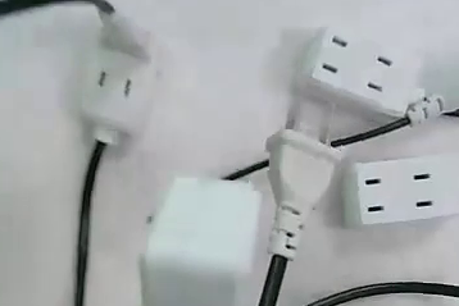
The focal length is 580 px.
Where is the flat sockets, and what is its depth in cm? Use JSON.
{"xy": [407, 191], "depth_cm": 26.2}
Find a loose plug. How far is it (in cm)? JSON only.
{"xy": [300, 172], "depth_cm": 19.9}
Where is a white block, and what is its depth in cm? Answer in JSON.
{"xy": [201, 259], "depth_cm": 10.7}
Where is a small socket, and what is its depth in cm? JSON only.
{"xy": [119, 83], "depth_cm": 27.1}
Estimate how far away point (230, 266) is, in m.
0.106
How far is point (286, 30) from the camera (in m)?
0.280
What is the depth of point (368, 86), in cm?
26.2
